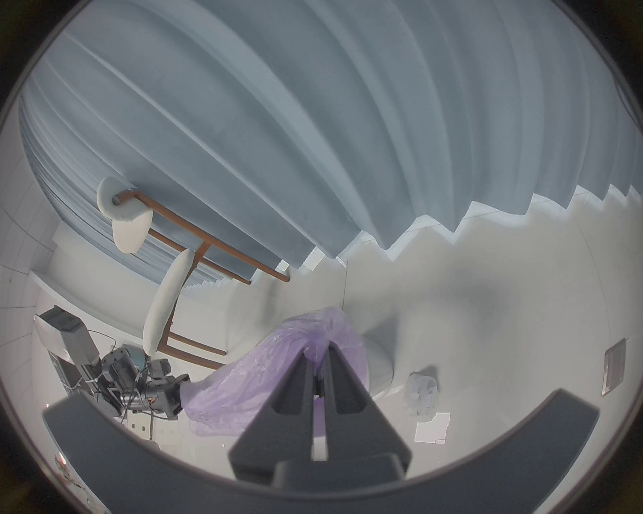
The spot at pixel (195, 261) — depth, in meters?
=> 0.531
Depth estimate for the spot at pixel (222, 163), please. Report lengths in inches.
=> 13.3
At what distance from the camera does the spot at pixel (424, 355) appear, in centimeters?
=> 35.0
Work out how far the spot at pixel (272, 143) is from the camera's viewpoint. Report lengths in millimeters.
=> 350
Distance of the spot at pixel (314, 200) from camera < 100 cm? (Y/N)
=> Y
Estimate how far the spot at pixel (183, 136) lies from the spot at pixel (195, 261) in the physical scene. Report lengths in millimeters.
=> 403
